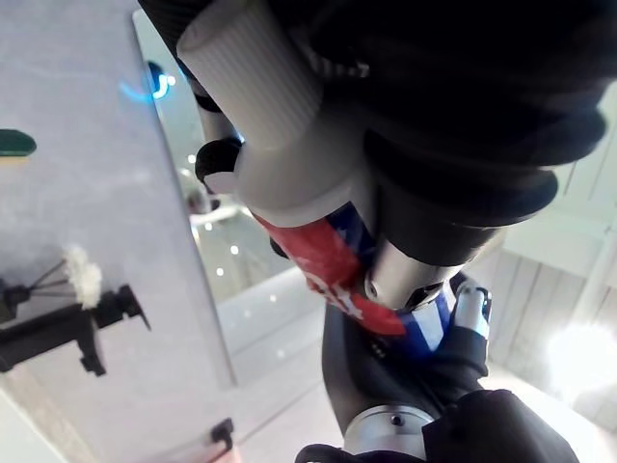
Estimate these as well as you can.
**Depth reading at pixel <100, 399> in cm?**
54.3

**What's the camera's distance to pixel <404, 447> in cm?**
12.8

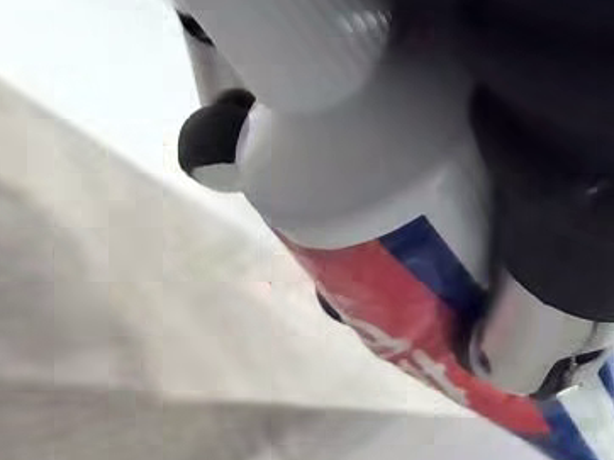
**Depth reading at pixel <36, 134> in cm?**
22.3

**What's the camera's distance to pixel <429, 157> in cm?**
7.0

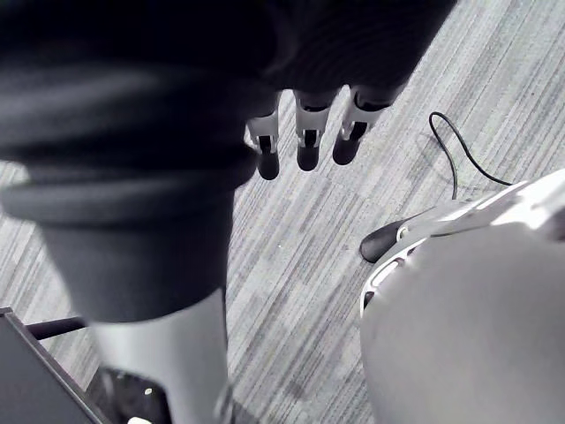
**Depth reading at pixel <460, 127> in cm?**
59.2

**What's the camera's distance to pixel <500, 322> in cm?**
11.6

